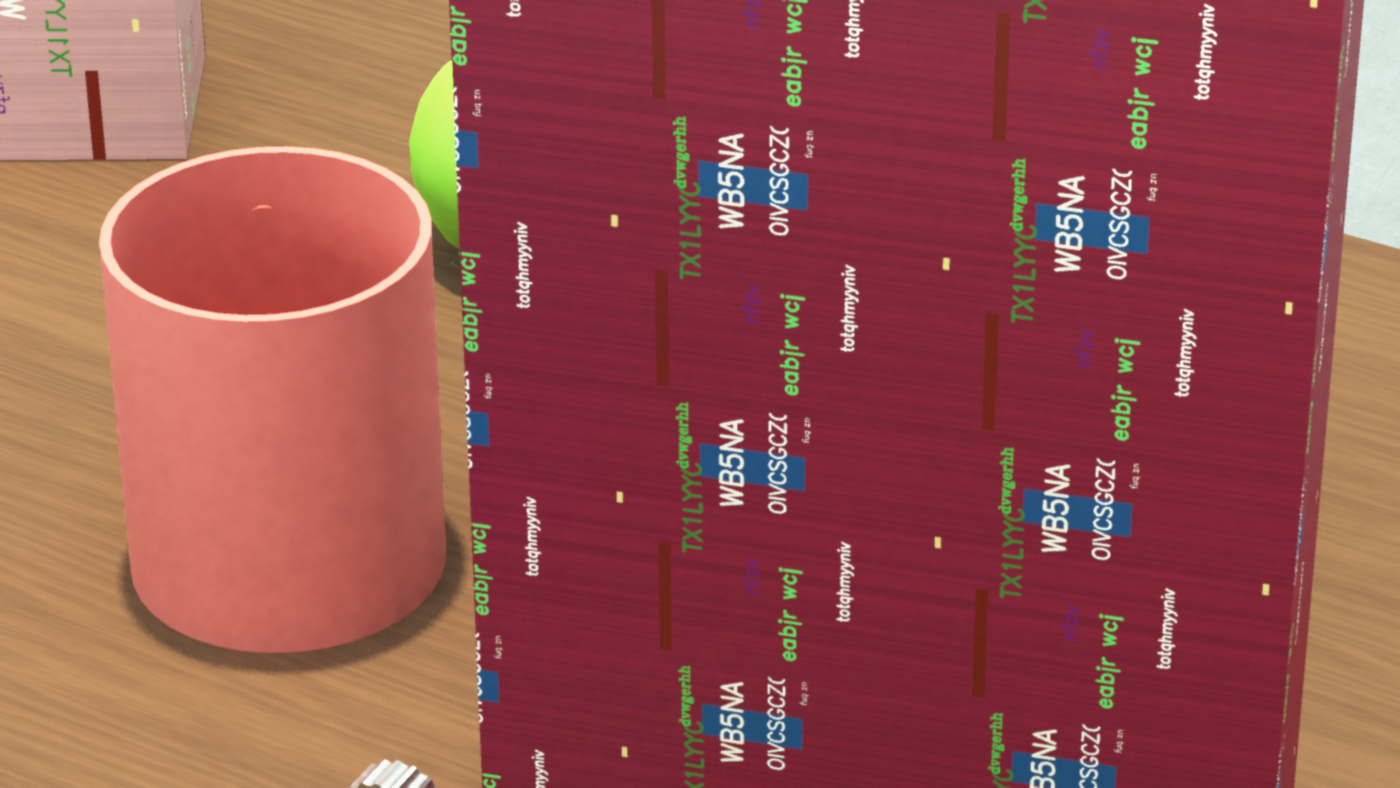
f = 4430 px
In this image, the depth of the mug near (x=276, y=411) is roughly 120.9 centimetres.
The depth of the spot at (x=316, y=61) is 153.5 centimetres.
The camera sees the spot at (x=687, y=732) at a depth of 112.1 centimetres.
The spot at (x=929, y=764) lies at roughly 110.7 centimetres from the camera.
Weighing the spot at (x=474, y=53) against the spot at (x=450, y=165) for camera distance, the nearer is the spot at (x=474, y=53).
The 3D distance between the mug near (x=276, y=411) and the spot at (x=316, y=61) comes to 34.8 centimetres.
